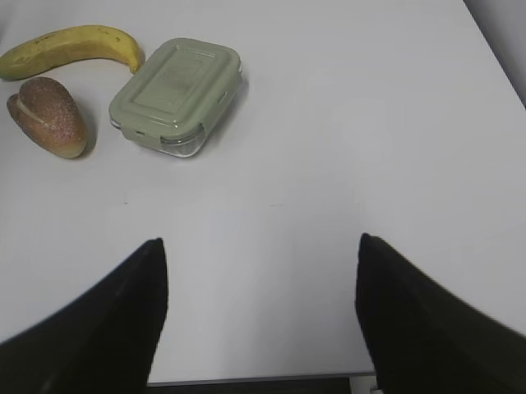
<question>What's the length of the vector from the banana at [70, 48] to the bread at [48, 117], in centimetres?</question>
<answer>approx. 15.5 centimetres</answer>
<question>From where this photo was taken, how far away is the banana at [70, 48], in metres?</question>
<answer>approx. 0.516 metres</answer>
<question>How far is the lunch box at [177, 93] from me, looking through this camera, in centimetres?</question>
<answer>approx. 40.4 centimetres</answer>
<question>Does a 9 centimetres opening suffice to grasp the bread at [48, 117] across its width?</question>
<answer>yes</answer>
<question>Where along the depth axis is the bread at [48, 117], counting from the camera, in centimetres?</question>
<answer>approx. 40.6 centimetres</answer>
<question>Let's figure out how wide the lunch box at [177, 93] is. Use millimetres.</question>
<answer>approx. 102 millimetres</answer>
